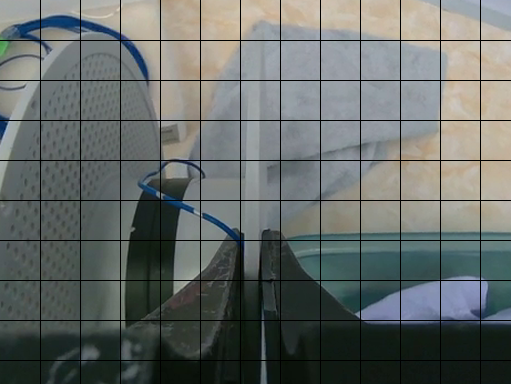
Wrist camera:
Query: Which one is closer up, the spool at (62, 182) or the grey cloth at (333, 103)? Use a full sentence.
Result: Of the two, the spool at (62, 182) and the grey cloth at (333, 103), the one nearest the camera is the spool.
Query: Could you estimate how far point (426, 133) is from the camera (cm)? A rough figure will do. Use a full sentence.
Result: By my estimate, point (426, 133) is 42 cm from the camera.
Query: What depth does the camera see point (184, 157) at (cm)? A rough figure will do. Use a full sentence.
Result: From where the picture was taken, point (184, 157) is about 41 cm away.
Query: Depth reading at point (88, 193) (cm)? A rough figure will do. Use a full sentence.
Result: In this image, the depth of point (88, 193) is roughly 17 cm.
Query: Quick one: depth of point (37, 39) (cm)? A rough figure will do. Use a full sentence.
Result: Point (37, 39) appears at a camera distance of 42 cm.
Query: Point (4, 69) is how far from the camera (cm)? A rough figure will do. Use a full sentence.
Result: The camera's distance to point (4, 69) comes out to 41 cm.
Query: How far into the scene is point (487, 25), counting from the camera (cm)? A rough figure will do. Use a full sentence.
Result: In this image, the depth of point (487, 25) is roughly 48 cm.
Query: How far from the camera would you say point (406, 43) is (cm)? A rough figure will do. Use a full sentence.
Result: By my estimate, point (406, 43) is 46 cm from the camera.
